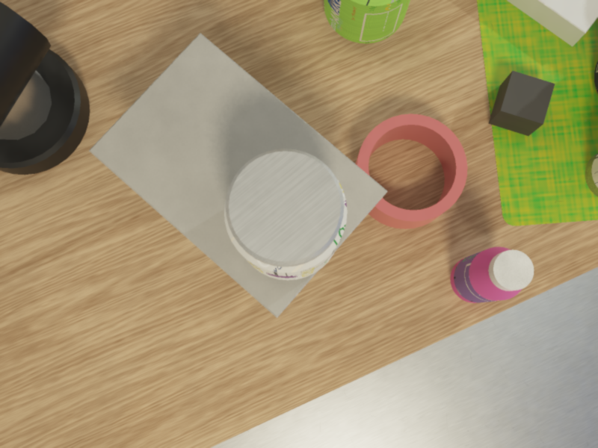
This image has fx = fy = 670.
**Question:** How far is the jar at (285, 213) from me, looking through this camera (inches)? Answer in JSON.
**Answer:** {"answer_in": 14.7}

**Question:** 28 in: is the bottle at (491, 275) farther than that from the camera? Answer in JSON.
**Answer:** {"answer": false}

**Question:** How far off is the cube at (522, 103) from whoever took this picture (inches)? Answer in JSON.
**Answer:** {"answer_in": 23.4}

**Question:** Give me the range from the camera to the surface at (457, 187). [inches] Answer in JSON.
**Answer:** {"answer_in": 22.7}

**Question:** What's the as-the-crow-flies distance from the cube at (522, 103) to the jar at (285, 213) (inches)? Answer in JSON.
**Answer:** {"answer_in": 12.6}

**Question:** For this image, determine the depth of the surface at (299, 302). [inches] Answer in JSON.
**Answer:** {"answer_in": 24.0}

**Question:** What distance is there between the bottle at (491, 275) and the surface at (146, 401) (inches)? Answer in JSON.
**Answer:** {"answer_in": 12.6}

